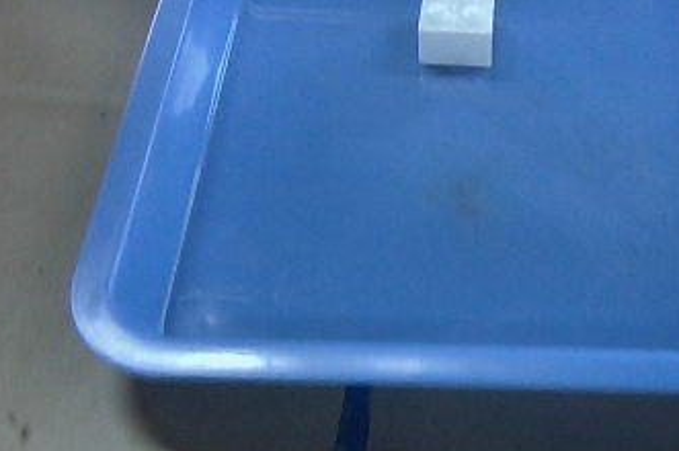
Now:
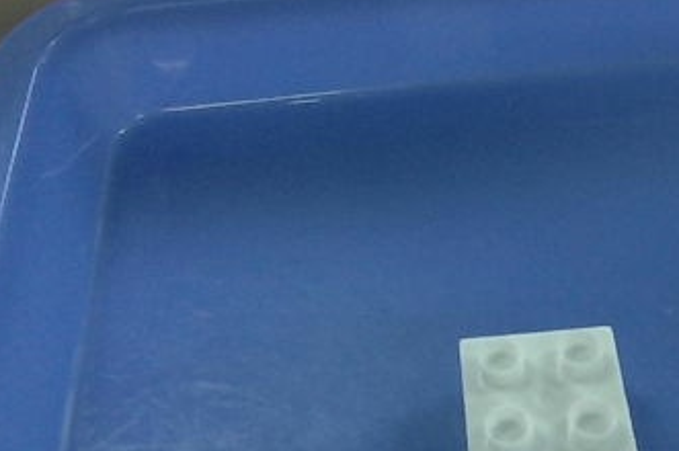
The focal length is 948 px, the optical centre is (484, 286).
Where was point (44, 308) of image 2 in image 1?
out of view
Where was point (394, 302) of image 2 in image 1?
out of view
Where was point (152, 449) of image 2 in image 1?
[278, 21]
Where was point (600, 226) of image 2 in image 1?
out of view
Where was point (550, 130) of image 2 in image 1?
out of view
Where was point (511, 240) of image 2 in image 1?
out of view
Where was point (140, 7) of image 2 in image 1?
out of view
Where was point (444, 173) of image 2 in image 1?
out of view
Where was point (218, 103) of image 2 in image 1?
out of view
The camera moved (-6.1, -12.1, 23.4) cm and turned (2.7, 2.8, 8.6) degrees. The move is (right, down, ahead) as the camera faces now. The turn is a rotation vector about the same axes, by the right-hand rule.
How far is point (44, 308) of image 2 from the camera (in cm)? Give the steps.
In image 1: out of view, so can't triangulate
Estimated depth ≈ 21.8 cm
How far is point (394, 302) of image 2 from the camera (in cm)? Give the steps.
In image 1: out of view, so can't triangulate
Estimated depth ≈ 22.7 cm
